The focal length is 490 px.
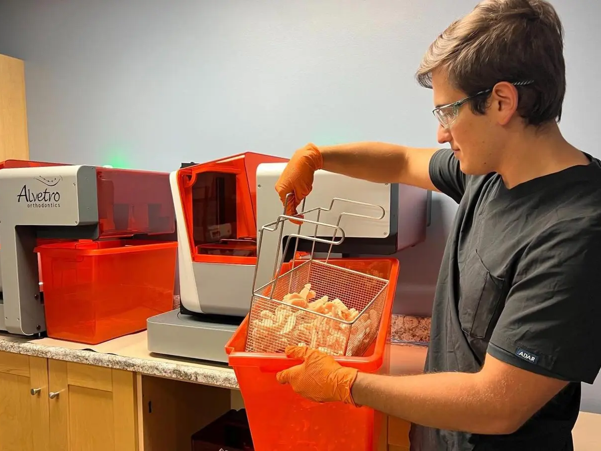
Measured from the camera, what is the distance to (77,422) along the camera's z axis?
1.57 meters

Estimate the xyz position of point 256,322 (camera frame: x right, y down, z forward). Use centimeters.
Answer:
(-8, 18, 94)

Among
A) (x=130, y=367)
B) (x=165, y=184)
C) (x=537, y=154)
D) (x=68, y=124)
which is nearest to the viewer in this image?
(x=537, y=154)

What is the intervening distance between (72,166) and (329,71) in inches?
36.6

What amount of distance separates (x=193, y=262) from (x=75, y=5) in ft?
4.79

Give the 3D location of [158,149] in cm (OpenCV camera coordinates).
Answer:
(-60, -32, 207)

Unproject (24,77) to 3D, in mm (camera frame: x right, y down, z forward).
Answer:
(-1292, -691, 2291)

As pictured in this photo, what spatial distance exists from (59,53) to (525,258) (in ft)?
7.19

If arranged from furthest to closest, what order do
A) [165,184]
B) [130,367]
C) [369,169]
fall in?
[165,184]
[130,367]
[369,169]

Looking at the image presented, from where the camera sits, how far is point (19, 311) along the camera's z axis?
161 cm

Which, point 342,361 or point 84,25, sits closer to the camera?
point 342,361

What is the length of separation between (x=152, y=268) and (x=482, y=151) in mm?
1276

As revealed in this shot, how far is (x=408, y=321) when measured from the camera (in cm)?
171

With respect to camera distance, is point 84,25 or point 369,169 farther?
point 84,25

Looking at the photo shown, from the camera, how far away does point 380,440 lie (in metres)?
1.25

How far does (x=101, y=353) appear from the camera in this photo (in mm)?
1501

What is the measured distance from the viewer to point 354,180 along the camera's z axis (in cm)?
127

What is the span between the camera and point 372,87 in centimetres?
174

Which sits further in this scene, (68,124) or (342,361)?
(68,124)

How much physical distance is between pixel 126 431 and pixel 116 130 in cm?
125

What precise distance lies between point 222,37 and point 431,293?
1.25 m

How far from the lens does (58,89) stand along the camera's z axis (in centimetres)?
223

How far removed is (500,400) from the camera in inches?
29.5
